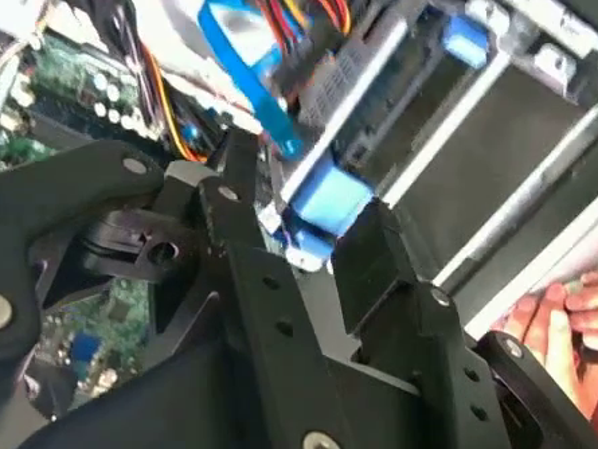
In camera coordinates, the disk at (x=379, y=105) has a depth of 21.6cm.
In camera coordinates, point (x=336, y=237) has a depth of 24.4cm.
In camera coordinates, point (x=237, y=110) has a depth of 32.5cm.
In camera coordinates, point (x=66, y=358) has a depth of 42.1cm.
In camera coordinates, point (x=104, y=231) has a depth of 10.0cm.
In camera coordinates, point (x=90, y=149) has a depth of 10.1cm.
